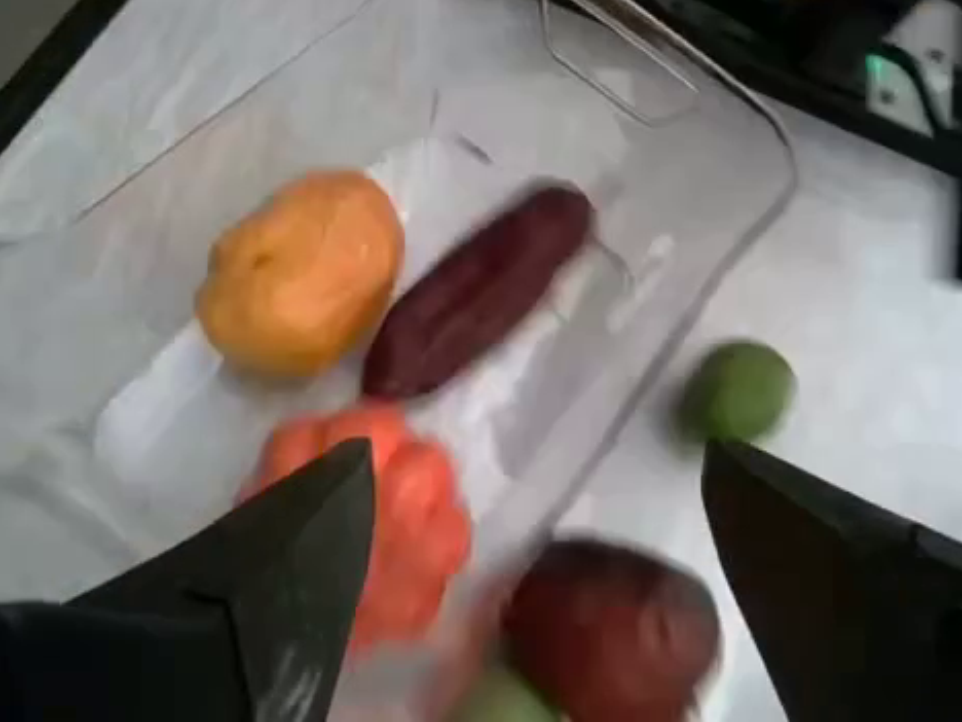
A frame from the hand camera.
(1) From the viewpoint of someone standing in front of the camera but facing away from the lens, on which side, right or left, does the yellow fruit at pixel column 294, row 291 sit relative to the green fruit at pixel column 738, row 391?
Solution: Left.
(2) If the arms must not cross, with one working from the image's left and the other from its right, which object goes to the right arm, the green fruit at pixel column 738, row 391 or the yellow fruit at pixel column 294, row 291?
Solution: The green fruit.
